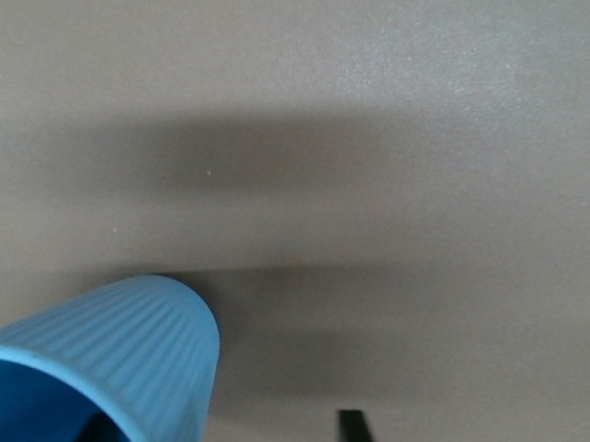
**Question:** Is the separation between the cup @ (111,354) and the camera under 100 mm? Write 1 for yes and 0 for no.
**Answer:** 0

**Question:** Does point (353,267) fall at a range of less than 360 mm from the camera? Write 1 for yes and 0 for no.
**Answer:** 1

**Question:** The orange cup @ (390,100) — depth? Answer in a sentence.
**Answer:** I can't see the orange cup here.

**Question:** I'd like the distance from the camera to point (233,387). Tell me briefly.
**Answer:** Approximately 236 mm.

